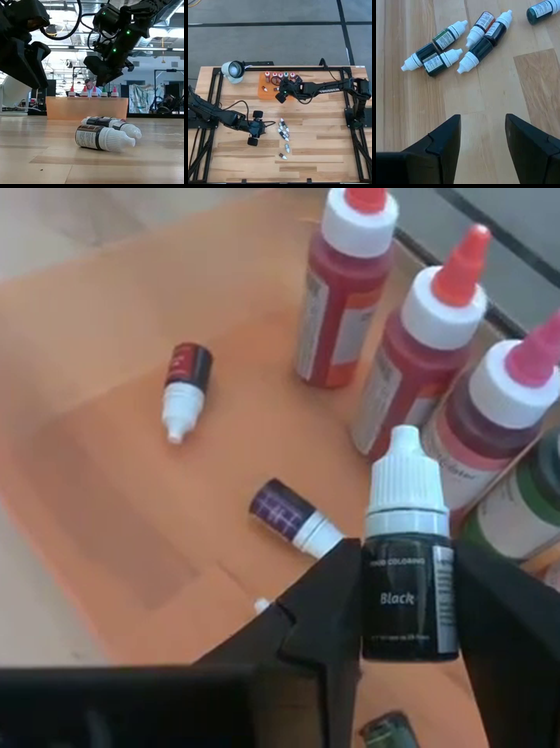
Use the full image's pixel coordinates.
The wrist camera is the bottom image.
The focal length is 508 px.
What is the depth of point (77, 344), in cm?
24.6
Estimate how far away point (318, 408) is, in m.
0.26
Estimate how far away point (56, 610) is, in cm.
19.2
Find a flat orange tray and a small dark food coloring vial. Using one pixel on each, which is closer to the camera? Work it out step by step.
Flat orange tray: pixel (47, 422), depth ≈ 22.5 cm
Small dark food coloring vial: pixel (406, 561), depth ≈ 9.5 cm
Depths: 9.5 < 22.5
Closer to the camera: small dark food coloring vial
